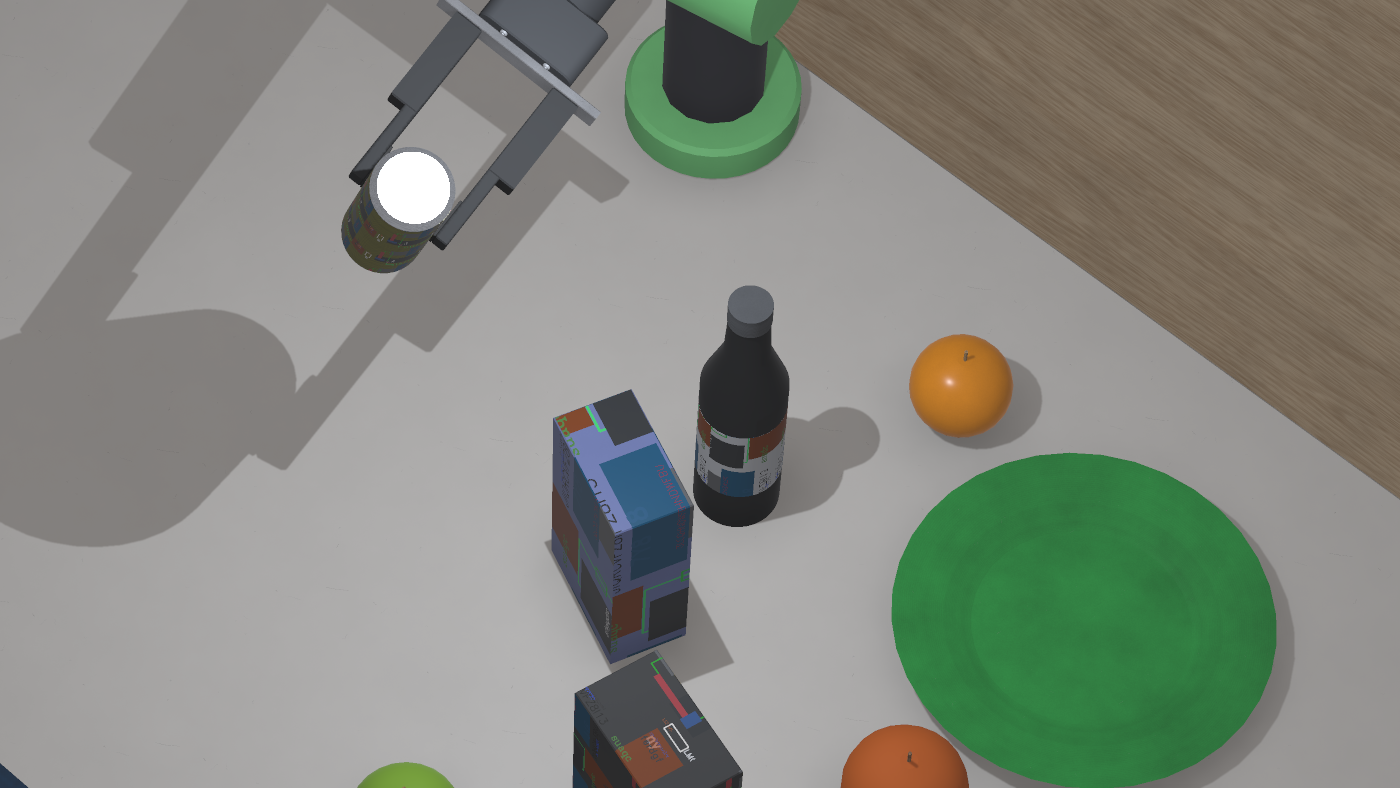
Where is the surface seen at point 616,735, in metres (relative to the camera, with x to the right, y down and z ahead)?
(-0.052, 0.213, 2.800)

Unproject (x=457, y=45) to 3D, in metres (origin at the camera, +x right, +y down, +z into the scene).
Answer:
(-0.152, -0.218, 2.815)

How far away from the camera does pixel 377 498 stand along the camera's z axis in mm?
3095

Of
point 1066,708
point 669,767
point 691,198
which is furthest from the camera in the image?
point 691,198

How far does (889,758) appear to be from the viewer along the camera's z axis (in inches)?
114.70

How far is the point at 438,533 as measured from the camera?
3081mm

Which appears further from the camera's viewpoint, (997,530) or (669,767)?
(997,530)

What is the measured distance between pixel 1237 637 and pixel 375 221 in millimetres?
692

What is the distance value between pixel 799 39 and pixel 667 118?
1.019m

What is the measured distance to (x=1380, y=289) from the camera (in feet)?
13.471

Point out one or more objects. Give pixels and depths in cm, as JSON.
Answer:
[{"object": "plate", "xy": [1084, 620], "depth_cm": 305.7}, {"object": "can", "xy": [398, 209], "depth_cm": 272.9}]

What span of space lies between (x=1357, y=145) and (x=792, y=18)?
0.543 meters

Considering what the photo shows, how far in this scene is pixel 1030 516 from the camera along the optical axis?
10.155ft

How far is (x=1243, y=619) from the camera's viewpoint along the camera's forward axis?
3.052 meters

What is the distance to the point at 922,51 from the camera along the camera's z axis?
423.4 cm

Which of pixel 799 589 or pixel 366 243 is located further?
pixel 799 589

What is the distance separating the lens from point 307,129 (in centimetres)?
326.1

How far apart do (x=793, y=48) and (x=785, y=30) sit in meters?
0.022
